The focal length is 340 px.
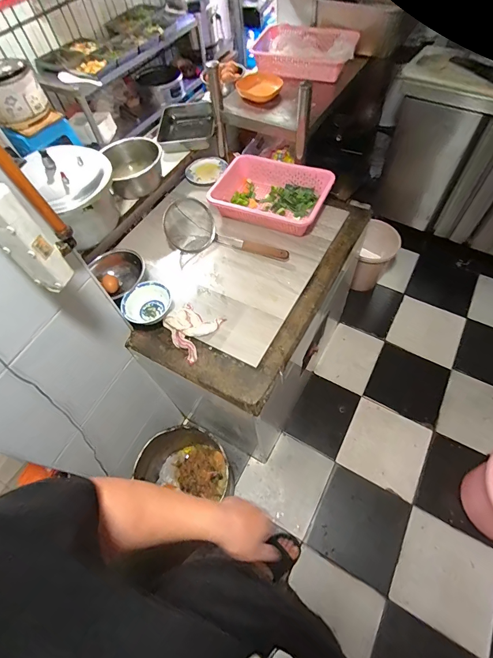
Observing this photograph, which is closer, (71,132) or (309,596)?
(309,596)

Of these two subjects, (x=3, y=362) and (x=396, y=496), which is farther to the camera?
(x=396, y=496)

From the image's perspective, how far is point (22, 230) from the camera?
45.2 cm

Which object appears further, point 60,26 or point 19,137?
point 60,26

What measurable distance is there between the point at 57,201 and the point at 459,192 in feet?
4.791

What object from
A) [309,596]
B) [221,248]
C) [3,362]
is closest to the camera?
[3,362]

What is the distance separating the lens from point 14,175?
1.582 feet

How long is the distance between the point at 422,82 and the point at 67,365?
1.607 metres

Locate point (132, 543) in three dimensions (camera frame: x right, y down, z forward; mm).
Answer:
(-130, 246, 401)

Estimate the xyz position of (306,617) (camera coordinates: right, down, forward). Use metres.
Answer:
(0.191, 0.911, 1.097)

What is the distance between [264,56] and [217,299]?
0.865 metres

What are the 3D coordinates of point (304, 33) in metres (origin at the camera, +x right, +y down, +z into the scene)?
(0.214, -1.096, 1.212)

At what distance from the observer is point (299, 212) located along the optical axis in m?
1.021

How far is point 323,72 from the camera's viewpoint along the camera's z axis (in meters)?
1.114

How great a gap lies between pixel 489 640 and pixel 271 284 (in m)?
1.219

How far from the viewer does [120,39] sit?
1.906 meters

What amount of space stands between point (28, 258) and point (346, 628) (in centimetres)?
131.9

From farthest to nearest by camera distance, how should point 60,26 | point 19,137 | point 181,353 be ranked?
point 60,26
point 19,137
point 181,353

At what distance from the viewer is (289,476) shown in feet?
4.226

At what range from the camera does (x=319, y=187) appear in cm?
101.6

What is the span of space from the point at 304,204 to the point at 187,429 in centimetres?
79.8

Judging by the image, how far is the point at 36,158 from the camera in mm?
877

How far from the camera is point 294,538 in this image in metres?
1.179
